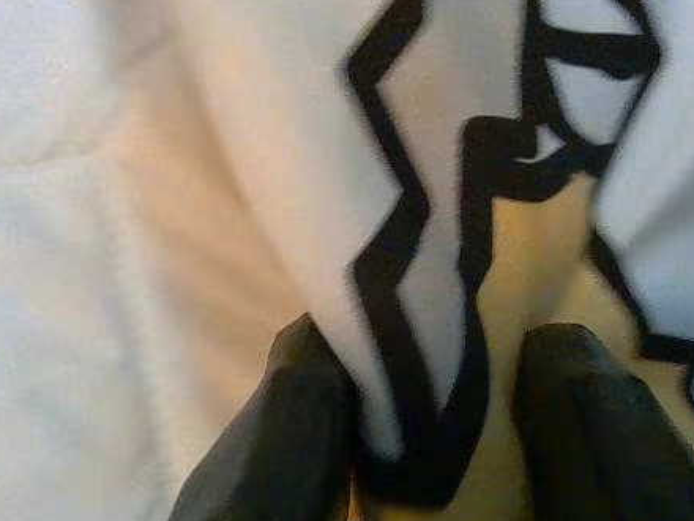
> Range to the spot at pixel [343, 307]? Use mm. Number only.
77
> Of the two, the spot at pixel [174, 303] and the spot at pixel [379, 490], which is closest to the camera?
spot at pixel [379, 490]
> Tell me the distance from the viewpoint to the spot at pixel [595, 158]. Use mm. Number only.
105
> Please compute the straight-line distance between the spot at pixel [343, 307] and the spot at pixel [595, 158]. Use mm. Number only.
55
> How far back from the lens is the spot at pixel [295, 237]? Use mm. Number only.
79
